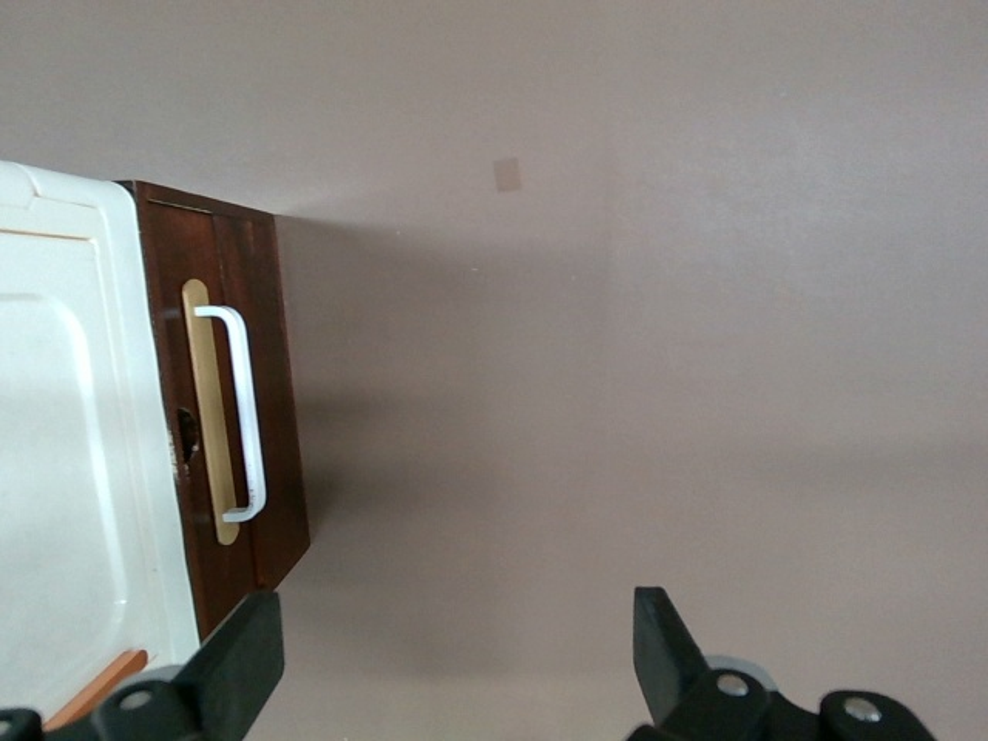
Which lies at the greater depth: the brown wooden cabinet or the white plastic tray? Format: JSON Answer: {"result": "brown wooden cabinet"}
